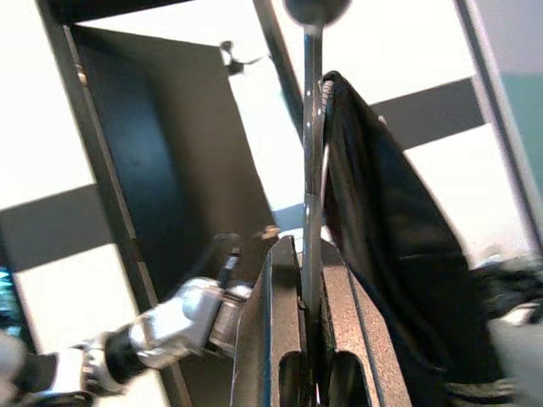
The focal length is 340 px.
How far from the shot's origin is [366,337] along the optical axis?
0.067 meters

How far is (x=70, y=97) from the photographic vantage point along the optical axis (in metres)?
1.084

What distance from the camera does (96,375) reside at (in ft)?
1.234

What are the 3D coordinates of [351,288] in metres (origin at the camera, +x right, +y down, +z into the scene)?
(0.018, 0.020, 0.076)

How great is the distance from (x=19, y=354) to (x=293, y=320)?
416 millimetres

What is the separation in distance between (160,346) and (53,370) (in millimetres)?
115

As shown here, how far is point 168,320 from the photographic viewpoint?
0.367 m

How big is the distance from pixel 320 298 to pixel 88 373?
40.4cm

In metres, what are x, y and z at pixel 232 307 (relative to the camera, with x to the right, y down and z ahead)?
(-0.039, 0.109, 0.350)

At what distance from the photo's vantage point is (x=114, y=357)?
38.2 centimetres

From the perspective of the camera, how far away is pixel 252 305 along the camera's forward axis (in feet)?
0.250

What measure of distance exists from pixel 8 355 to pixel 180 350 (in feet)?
0.558

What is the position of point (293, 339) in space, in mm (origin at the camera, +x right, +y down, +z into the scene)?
(4, 26, 63)

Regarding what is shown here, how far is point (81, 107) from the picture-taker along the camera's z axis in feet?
3.593

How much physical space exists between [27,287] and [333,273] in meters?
1.234

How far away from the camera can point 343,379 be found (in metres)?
0.064

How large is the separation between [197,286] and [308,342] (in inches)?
12.11

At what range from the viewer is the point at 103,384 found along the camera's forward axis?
0.379 metres
